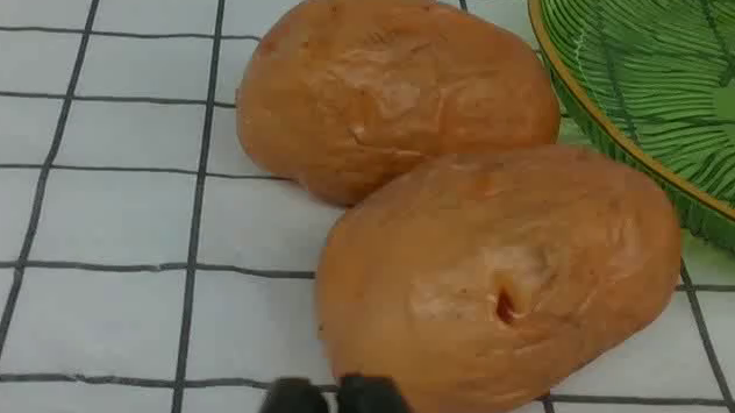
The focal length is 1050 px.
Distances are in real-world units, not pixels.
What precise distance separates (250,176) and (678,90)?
158mm

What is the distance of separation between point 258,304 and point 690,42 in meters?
0.205

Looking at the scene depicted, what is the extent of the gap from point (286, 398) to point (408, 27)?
0.634 ft

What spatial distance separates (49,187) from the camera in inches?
12.08

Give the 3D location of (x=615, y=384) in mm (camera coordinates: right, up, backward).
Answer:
(65, -47, -282)

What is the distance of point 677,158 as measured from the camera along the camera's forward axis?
34.5 centimetres

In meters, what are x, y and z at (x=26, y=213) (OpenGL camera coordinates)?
(-0.098, -0.002, -0.298)

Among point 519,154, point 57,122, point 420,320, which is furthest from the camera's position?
point 57,122

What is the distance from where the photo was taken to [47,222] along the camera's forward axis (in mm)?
297

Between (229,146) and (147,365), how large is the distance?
0.088 meters

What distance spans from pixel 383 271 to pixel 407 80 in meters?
0.067

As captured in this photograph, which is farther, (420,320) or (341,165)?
(341,165)

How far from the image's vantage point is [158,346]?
271 millimetres

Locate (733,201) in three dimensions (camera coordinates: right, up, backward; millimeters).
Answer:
(113, 2, -334)

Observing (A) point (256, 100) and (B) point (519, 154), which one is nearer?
(B) point (519, 154)

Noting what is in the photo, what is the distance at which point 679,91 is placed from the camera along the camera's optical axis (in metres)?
0.373

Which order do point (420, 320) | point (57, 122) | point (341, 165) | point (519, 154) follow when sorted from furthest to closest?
point (57, 122), point (341, 165), point (519, 154), point (420, 320)

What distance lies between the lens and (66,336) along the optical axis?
0.884 ft

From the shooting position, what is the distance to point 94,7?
374 millimetres

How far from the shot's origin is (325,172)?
29.4 cm

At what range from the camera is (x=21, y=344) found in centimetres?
26.6
